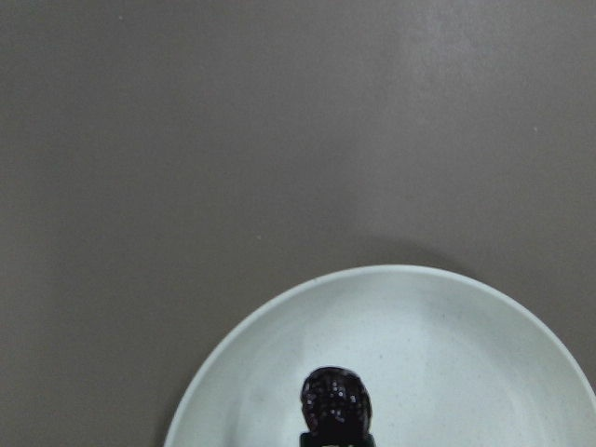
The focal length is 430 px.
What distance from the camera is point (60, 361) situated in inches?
8.09

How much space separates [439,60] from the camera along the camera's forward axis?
22.8 centimetres

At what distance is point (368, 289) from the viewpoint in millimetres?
196

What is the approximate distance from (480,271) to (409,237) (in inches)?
1.60

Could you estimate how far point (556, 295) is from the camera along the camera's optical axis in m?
0.222

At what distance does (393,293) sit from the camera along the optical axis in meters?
0.199

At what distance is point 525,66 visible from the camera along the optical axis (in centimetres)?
23.1

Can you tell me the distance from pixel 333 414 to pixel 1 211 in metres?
0.186

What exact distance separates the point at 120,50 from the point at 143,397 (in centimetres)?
17.2

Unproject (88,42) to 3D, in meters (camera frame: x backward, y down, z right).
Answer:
(-0.218, -0.091, -0.107)

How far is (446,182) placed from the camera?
0.732 feet

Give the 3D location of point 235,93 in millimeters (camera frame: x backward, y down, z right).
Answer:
(-220, -66, -33)

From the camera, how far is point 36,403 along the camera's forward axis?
8.00 inches

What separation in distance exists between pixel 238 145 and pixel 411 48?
10.5 centimetres

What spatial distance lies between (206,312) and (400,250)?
0.335 ft

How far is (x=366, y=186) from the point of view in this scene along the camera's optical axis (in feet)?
0.724

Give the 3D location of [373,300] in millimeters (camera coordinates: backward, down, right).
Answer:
(-202, 37, 35)

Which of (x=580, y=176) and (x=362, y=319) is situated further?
(x=580, y=176)

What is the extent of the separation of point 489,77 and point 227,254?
0.545ft

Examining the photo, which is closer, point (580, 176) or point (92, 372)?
point (92, 372)
